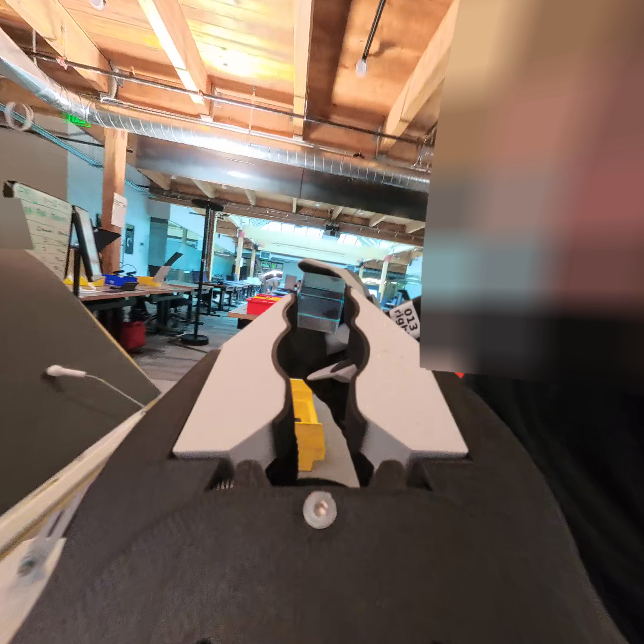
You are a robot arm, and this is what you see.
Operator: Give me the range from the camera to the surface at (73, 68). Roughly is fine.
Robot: ~11 feet.
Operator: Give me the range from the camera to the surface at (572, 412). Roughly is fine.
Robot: ~1 foot.
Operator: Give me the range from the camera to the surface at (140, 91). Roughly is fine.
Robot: ~12 feet.
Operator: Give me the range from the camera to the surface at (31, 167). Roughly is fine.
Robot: ~16 feet.
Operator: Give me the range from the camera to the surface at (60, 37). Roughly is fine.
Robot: ~9 feet.
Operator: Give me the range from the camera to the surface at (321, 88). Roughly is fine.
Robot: ~11 feet.
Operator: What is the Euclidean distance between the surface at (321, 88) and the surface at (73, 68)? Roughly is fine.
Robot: ~10 feet.
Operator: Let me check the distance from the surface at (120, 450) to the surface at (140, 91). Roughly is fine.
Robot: ~17 feet.
